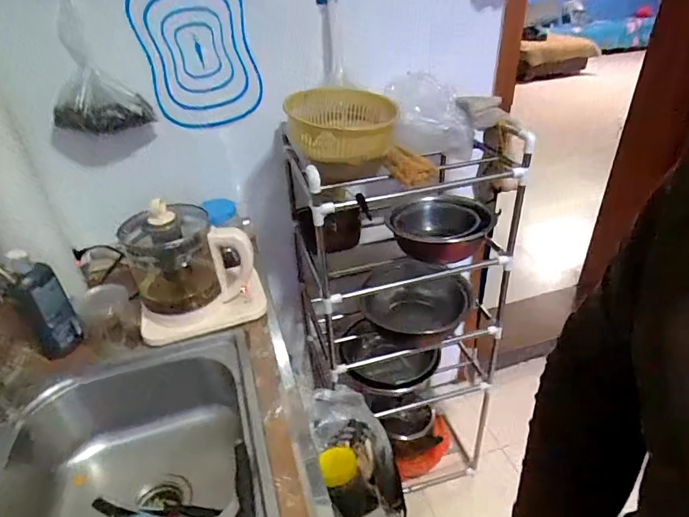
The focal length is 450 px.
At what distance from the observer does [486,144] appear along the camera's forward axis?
94.0cm

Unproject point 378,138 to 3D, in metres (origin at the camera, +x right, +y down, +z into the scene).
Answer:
(0.057, -0.204, 0.755)

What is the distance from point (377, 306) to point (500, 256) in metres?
0.329

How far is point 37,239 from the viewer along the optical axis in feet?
2.726

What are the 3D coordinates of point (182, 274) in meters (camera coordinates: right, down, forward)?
(-0.297, 0.030, 0.819)

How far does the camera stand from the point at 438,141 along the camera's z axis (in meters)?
0.912

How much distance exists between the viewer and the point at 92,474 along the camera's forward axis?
2.531ft

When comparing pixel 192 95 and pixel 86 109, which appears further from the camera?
pixel 192 95

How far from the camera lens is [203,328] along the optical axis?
837 mm

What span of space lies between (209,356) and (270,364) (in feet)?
0.391

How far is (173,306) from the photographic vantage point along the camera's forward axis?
31.44 inches

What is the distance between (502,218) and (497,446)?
0.804m

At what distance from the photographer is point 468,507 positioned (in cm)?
130.3

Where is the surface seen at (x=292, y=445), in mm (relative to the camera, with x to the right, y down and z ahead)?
(-75, 267, 638)

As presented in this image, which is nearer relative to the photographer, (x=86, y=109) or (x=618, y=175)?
(x=86, y=109)

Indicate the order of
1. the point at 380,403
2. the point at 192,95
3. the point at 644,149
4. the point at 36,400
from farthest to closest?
1. the point at 644,149
2. the point at 380,403
3. the point at 192,95
4. the point at 36,400

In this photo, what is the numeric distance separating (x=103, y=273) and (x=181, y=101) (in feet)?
1.441

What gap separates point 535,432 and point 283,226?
99.2 centimetres

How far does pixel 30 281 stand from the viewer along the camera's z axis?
28.56 inches

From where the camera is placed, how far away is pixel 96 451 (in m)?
0.777

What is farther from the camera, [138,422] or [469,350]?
[469,350]

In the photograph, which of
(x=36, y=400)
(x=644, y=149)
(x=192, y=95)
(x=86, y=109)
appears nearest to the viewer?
(x=36, y=400)

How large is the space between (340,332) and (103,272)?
58.4cm
